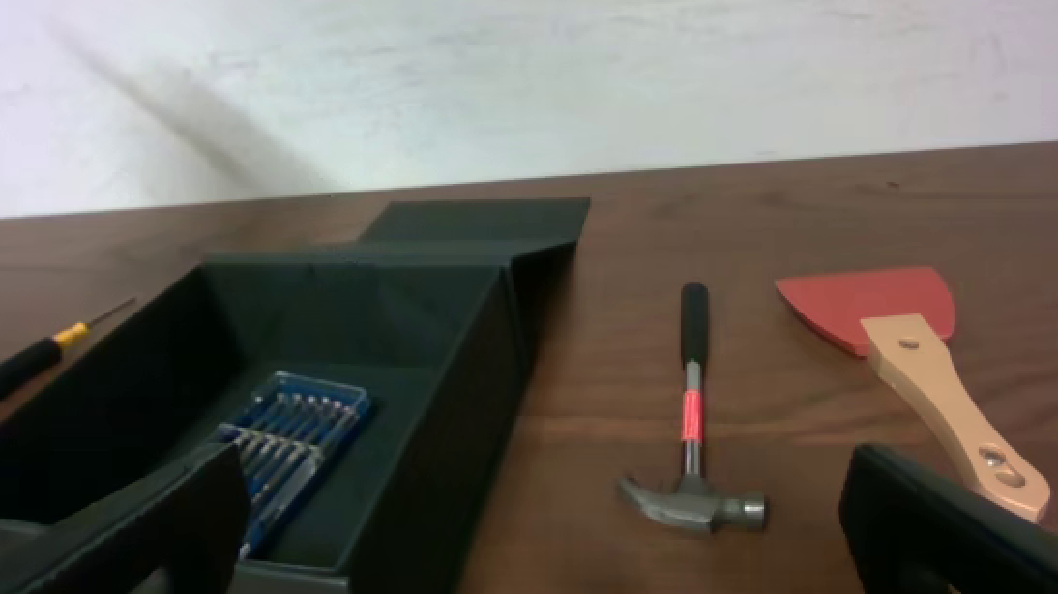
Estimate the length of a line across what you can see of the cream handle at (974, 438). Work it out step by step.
Physical size ≈ 12.5 cm
Opposite edges: (878, 318), (1039, 519)
Size in the image = sqrt((1039 - 878)^2 + (519 - 318)^2) = 258 px
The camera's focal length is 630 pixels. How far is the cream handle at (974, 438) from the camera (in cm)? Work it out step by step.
Depth = focal length * physical size / size in the image = 630 * 12.5 / 258 = 30.5 cm
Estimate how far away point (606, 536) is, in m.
0.274
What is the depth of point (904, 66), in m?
0.527
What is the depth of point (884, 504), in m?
0.084
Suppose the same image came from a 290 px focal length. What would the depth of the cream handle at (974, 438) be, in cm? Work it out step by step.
Depth = focal length * physical size / size in the image = 290 * 12.5 / 258 = 14.1 cm
